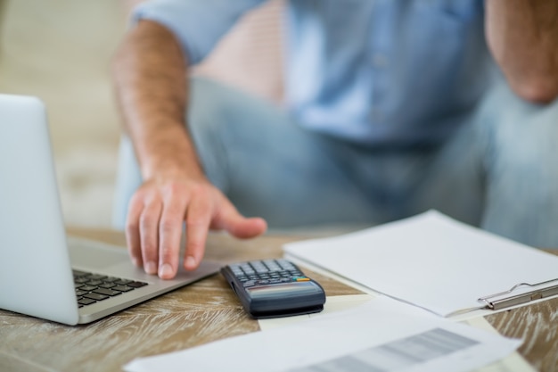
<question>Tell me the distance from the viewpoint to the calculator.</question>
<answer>About 99.9 cm</answer>
